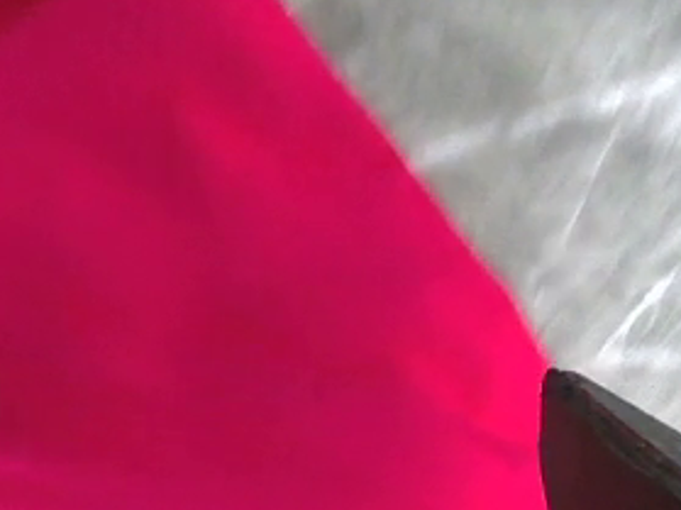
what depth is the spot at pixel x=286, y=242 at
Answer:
0.207 meters
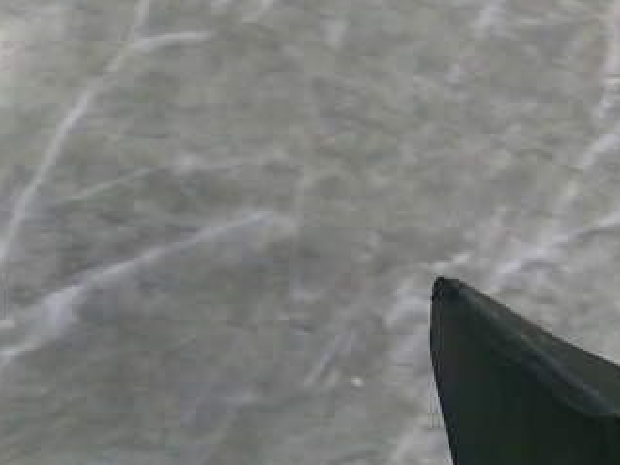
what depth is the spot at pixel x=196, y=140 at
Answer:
0.268 meters
